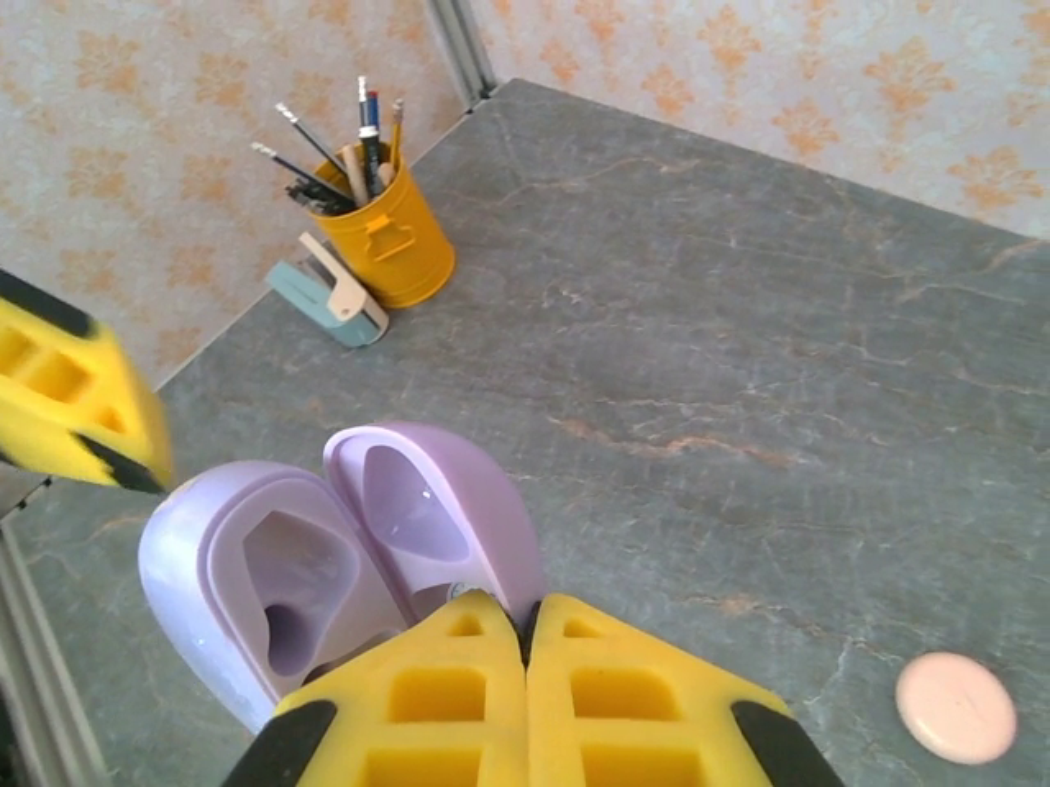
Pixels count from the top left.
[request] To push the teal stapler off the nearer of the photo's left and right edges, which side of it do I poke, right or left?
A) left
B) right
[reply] B
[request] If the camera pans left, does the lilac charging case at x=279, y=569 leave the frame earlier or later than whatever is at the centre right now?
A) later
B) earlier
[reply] A
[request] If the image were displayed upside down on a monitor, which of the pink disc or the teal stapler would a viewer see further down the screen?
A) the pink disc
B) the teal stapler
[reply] B
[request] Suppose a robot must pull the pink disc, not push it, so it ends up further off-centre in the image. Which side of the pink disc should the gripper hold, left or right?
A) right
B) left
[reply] A
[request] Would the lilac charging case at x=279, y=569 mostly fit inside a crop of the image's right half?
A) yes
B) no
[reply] B
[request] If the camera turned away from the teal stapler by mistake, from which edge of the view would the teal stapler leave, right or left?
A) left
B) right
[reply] A
